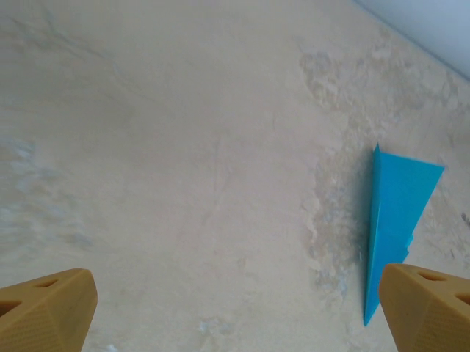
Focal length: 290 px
I need to know whether the plane seen at (400, 213) is less than 17 centimetres from the hand's fingertips.
no

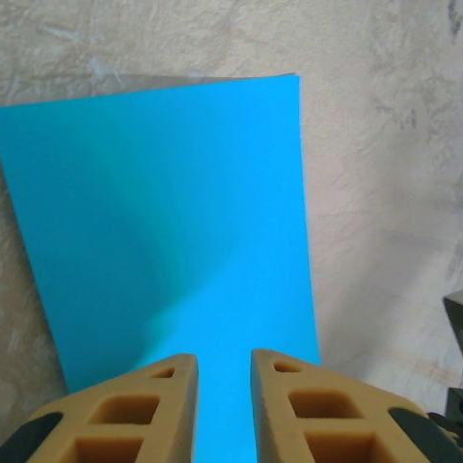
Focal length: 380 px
I need to know whether the paper seen at (164, 222) is less than 2 centimetres from the hand's fingertips.
no

